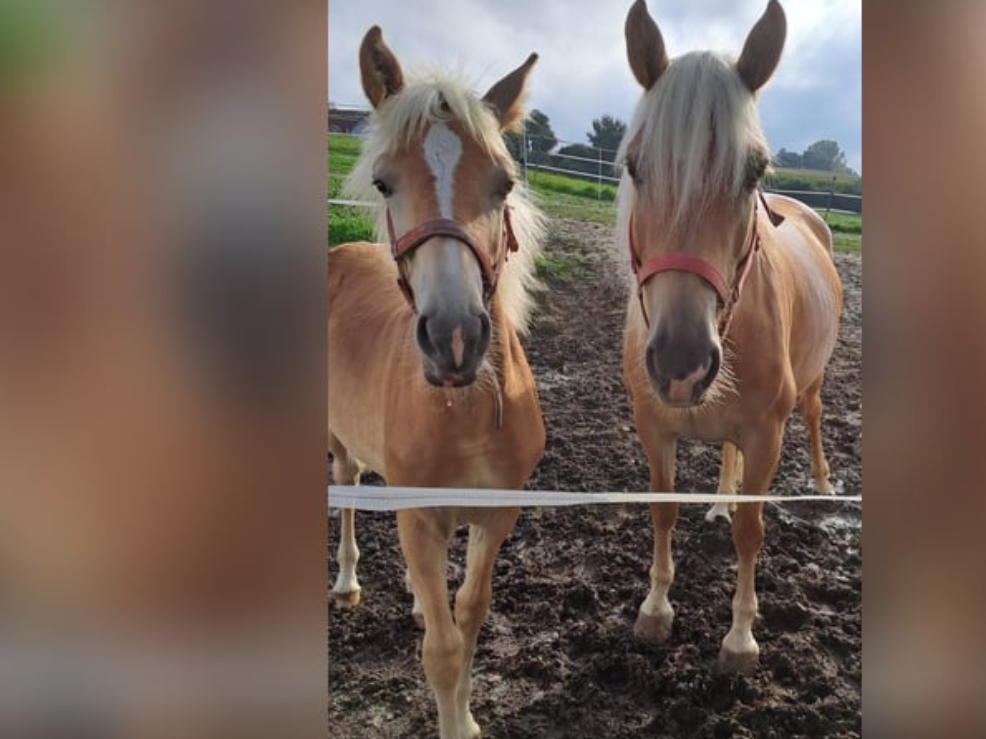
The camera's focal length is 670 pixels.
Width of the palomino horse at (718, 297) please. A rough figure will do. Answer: 0.5 m
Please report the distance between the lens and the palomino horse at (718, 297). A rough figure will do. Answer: 1.4 m
